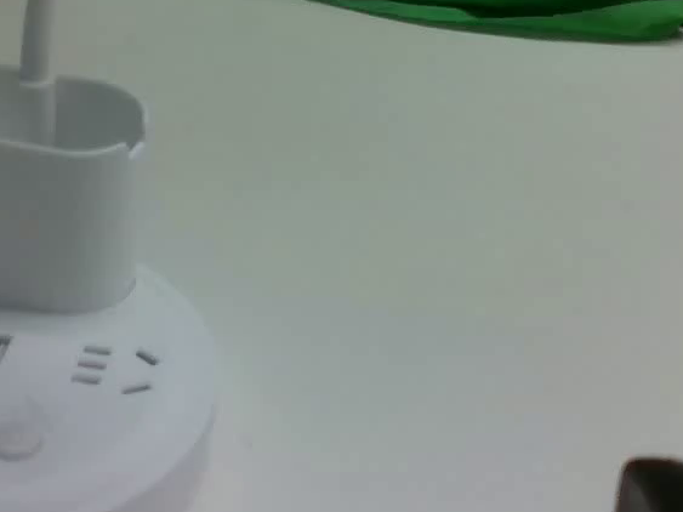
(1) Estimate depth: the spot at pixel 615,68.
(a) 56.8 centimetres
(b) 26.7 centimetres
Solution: (a)
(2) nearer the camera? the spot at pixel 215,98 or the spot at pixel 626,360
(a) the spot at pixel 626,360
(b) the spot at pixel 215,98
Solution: (a)
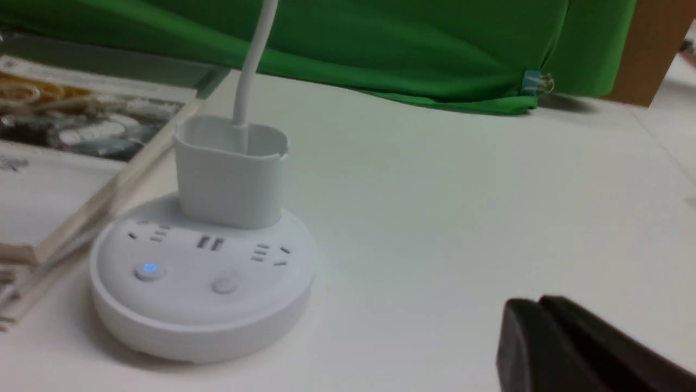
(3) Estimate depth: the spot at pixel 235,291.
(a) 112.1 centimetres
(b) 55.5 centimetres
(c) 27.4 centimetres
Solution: (c)
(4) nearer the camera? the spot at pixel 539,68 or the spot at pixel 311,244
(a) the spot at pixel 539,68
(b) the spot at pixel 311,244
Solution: (b)
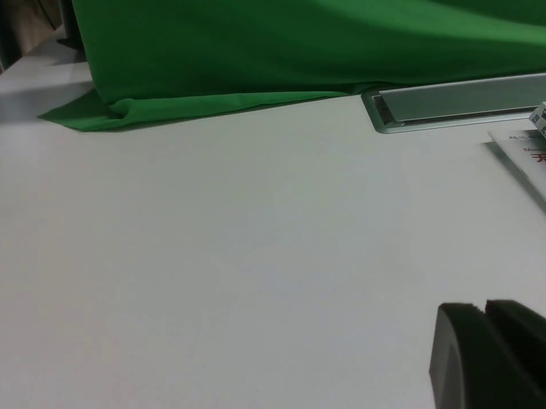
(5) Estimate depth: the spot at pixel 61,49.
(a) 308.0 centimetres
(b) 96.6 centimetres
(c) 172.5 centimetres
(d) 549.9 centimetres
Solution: (b)
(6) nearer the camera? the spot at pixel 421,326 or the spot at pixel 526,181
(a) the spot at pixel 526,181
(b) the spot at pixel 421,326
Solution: (b)
